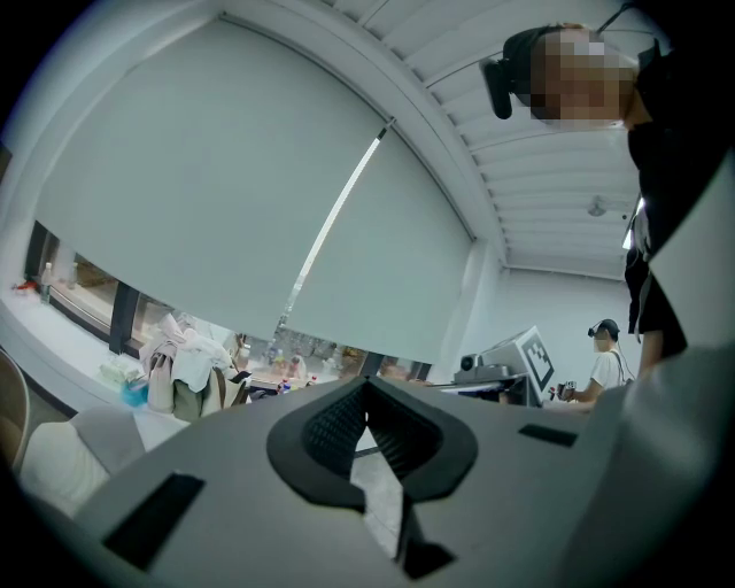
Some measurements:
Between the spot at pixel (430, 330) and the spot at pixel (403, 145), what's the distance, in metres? roughly 1.79 m
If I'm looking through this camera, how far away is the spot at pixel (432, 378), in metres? roughly 1.93 m
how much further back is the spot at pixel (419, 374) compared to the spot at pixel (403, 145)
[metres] roughly 0.71 m
